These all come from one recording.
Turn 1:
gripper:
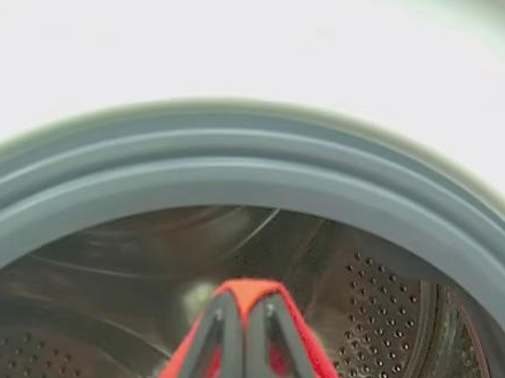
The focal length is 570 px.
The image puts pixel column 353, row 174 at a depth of 17 cm.
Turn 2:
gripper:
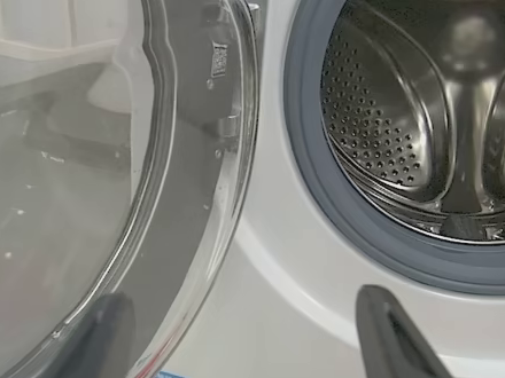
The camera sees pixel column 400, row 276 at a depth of 48 cm.
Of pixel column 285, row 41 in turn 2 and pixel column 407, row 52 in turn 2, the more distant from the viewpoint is pixel column 407, row 52 in turn 2.
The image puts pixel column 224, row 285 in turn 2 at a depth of 50 cm.
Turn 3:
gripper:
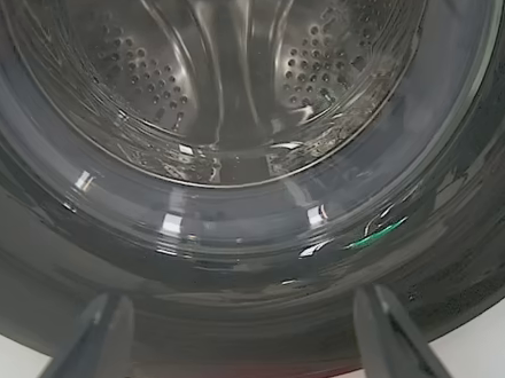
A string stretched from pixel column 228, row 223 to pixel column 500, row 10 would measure 20 cm.
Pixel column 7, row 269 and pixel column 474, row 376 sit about 37 cm from each other.
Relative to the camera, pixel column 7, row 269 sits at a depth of 33 cm.
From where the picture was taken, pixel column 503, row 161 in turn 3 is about 32 cm away.
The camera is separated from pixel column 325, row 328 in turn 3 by 37 cm.
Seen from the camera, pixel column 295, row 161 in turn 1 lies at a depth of 17 cm.
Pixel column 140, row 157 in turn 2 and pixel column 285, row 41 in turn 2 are 16 cm apart.
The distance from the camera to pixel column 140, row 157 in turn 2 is 32 cm.
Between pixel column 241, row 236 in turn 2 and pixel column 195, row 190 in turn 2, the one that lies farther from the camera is pixel column 241, row 236 in turn 2.
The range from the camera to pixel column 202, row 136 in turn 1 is 16 cm.
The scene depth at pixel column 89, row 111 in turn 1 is 16 cm.
